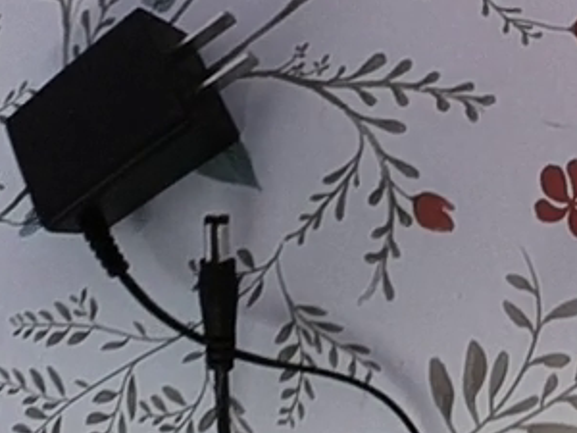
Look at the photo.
Seen from the camera, point [124, 374] lies at a depth of 17.1 centimeters.
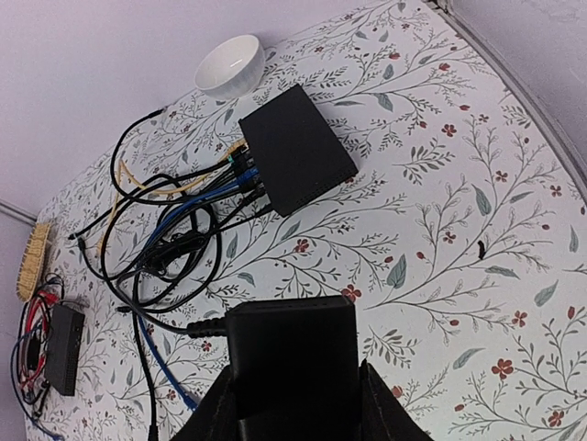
Seen from the camera, point [63, 259] lies at a depth of 55.6 centimeters.
